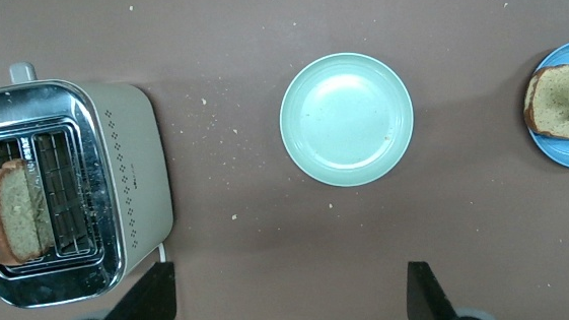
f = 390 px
Please report the left/right offset of the bread near (20, 222) from the gripper.
A: right by 29.5 cm B: left by 29.5 cm
B
Along the approach direction, how far is the bread near (20, 222) past the fingertips?
A: 23.0 cm B: 5.9 cm C: 11.6 cm D: 3.0 cm
A
